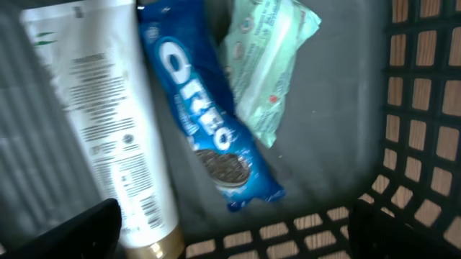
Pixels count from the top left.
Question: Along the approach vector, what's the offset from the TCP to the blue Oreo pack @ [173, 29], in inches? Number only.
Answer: 3.9

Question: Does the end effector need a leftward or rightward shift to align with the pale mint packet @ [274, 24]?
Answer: right

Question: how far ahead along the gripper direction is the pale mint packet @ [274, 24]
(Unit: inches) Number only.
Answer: 4.2

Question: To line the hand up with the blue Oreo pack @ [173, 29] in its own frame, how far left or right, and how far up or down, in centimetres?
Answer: left by 3.8, up by 6.4

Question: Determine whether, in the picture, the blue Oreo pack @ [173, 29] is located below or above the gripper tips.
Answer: above

